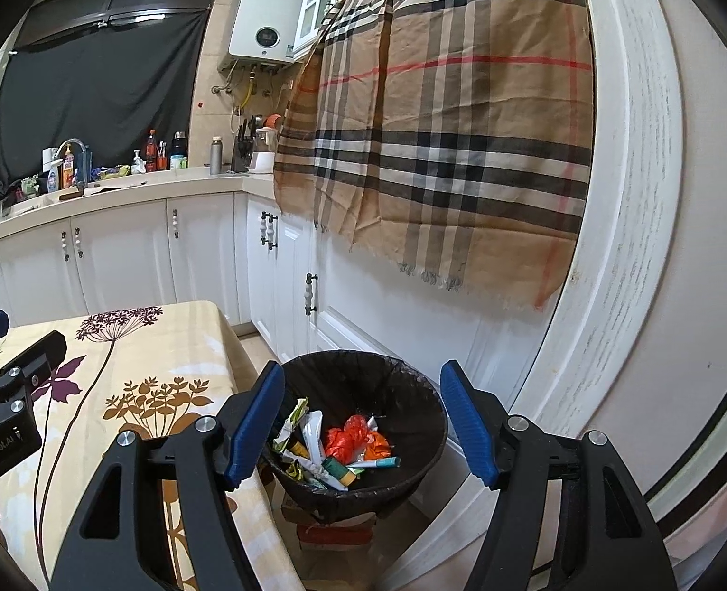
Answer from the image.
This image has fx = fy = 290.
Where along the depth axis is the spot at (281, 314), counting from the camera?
Estimated at 1004 mm.
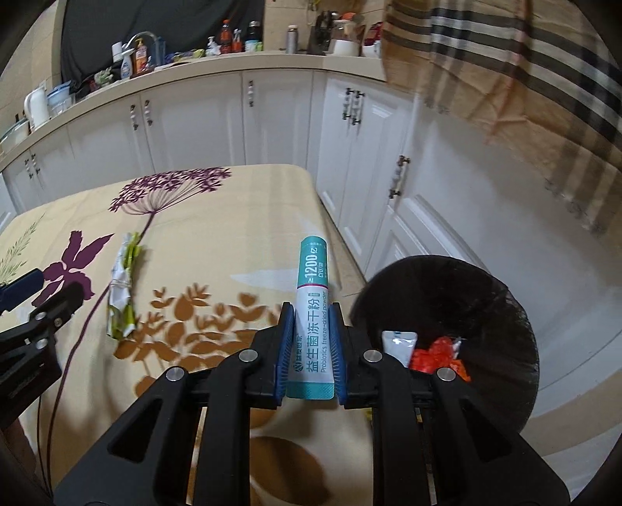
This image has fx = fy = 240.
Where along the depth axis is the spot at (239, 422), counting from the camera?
Estimated at 48 mm.
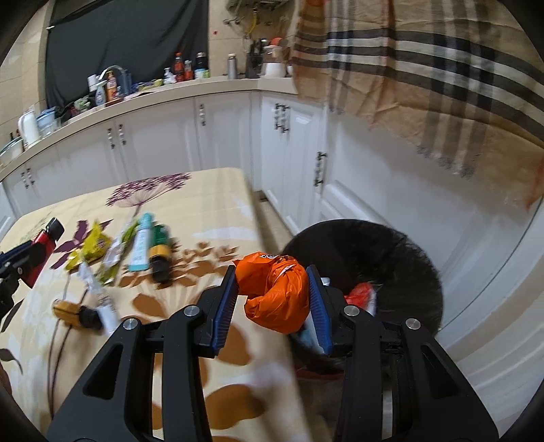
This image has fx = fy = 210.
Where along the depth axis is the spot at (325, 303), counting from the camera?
Estimated at 84 mm.
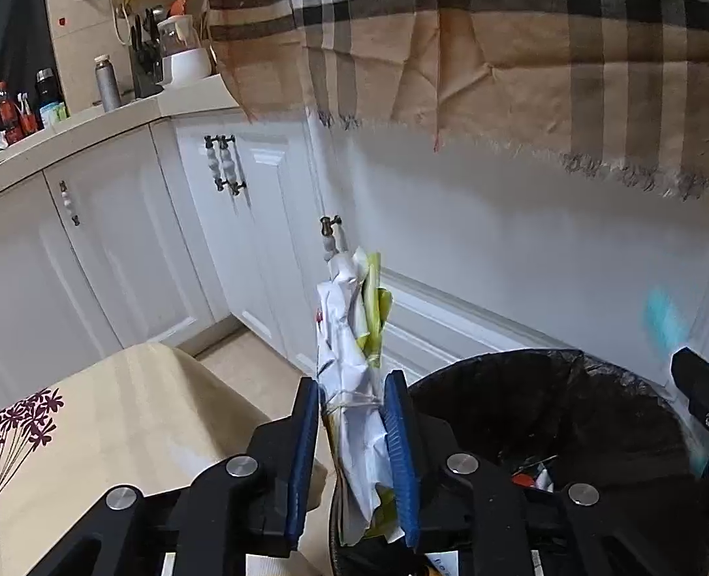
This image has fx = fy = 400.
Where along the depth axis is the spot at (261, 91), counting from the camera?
Estimated at 404 mm.
